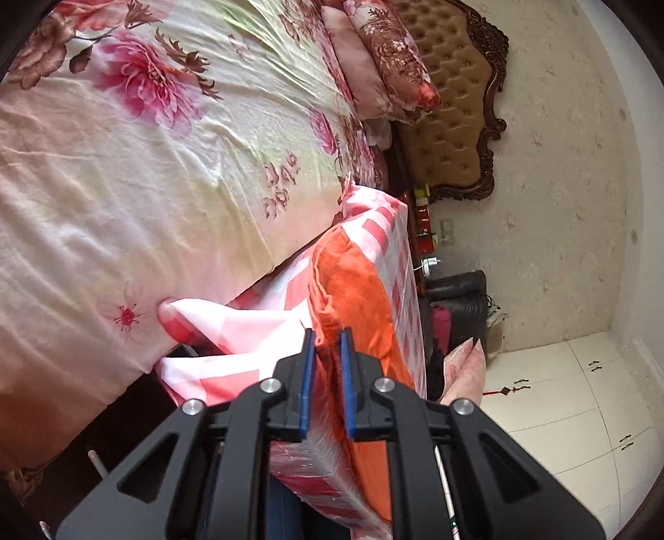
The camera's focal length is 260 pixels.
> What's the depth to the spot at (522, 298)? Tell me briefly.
Looking through the camera, the spot at (522, 298) is about 1559 mm away.
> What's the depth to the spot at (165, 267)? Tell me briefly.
Looking through the camera, the spot at (165, 267) is about 186 mm away.
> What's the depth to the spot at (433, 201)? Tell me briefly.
Looking through the camera, the spot at (433, 201) is about 1519 mm away.
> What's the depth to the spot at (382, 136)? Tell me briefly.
Looking through the camera, the spot at (382, 136) is about 1225 mm away.
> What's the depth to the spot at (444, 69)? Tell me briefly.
Looking through the camera, the spot at (444, 69) is about 1096 mm away.
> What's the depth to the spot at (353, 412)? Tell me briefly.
Looking through the camera, the spot at (353, 412) is about 71 mm away.
